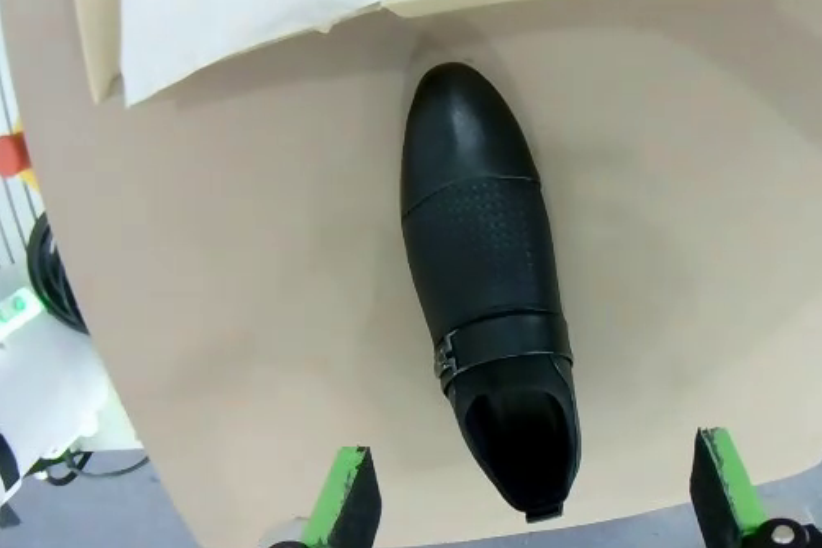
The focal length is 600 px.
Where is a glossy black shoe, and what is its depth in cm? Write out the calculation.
Location: (475, 221)
Edges: (447, 64), (525, 515)
Apparent size = √((525 - 447)² + (515 - 64)²) = 458 px
Physical size ≈ 25.4 cm
Distance = focal length · physical size / apparent size = 600 · 25.4 / 458 = 33.3 cm
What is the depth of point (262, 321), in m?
0.40
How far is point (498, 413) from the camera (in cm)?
32.0
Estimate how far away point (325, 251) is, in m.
0.38
